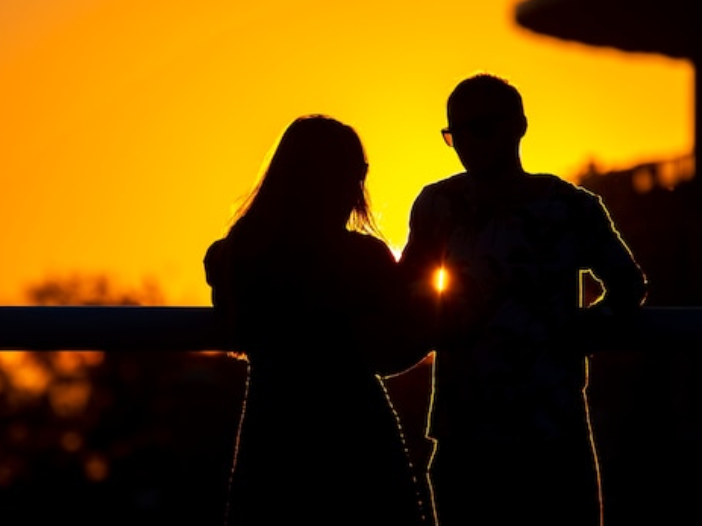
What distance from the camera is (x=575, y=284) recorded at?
658 cm

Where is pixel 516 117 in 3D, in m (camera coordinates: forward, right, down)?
(6.56, 0.27, -0.24)

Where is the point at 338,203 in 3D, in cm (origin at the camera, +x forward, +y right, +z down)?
(665, -2, -10)

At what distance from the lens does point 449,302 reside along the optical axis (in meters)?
6.54

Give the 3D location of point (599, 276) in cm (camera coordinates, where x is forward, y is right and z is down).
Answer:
(672, 41, 2)

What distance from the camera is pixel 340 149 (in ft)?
21.7

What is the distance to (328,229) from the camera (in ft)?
21.8

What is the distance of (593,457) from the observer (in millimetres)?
6610

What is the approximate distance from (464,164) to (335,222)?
0.24m

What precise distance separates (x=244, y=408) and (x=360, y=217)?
43cm

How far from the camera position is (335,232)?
6661 mm

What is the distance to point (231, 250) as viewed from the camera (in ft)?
21.9

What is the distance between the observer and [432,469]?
22.0 ft

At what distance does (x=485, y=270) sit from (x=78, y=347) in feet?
2.89

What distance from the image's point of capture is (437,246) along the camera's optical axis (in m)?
6.68

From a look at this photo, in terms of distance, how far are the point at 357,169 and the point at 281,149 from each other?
0.13 meters

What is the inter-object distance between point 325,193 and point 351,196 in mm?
85

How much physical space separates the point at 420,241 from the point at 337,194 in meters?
0.19
